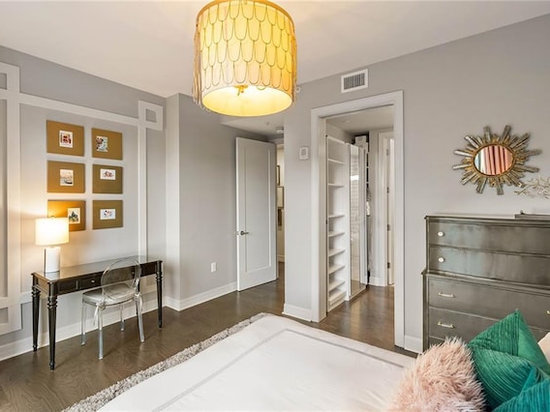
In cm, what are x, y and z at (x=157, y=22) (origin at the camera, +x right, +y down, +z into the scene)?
(-88, -136, 229)

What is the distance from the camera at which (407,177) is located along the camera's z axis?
2.80 metres

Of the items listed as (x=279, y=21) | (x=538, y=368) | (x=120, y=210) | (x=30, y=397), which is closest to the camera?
(x=538, y=368)

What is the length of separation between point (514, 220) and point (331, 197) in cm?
245

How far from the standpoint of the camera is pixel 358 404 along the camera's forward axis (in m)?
1.11

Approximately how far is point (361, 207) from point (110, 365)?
3.79 m

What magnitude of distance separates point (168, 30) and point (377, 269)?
4228 millimetres

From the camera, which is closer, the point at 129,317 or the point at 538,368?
the point at 538,368

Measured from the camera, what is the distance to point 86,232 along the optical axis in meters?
3.19

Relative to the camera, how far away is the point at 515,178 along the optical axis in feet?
7.60

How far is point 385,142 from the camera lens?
15.9 ft

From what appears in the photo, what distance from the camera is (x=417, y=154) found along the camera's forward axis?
2758 mm

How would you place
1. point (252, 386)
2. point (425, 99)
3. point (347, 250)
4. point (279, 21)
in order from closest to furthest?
point (252, 386), point (279, 21), point (425, 99), point (347, 250)

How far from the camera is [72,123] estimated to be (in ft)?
10.1

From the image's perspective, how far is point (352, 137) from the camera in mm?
5110

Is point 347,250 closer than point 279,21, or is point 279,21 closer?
point 279,21

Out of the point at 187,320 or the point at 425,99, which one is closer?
the point at 425,99

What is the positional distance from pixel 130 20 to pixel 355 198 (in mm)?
3519

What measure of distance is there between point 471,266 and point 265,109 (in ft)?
5.94

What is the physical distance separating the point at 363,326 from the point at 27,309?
10.8 feet

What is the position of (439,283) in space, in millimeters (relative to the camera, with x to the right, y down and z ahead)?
(1221, 580, 2303)

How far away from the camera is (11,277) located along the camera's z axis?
8.81 feet

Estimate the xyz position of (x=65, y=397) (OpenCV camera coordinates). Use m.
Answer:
(-1.46, 1.34, 2.14)
